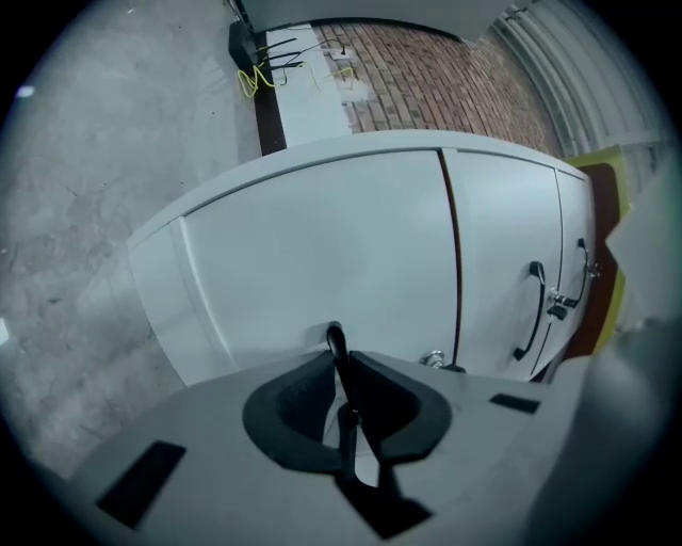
- Give the depth of the point at x=214, y=164 relative to the camera. (in centimetres) Digits only.
= 22.8
- Let me know whether the point at x=272, y=149 is farther from the camera than 80 cm. (Y/N)
= N.
- Kindly provide the distance between the point at x=214, y=164 and the point at x=272, y=149. (in centimetres) Digits only.
= 34.6
